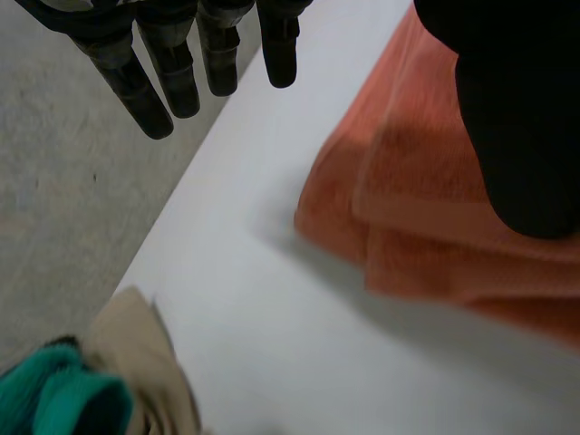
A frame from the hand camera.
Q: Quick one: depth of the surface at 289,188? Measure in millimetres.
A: 297 millimetres
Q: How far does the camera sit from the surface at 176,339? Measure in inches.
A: 11.3 inches
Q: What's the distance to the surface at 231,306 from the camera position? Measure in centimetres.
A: 26.3 centimetres
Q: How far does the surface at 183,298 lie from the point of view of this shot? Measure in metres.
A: 0.311 metres
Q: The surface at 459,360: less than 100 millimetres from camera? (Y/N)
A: N
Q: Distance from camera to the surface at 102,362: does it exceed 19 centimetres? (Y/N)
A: Y
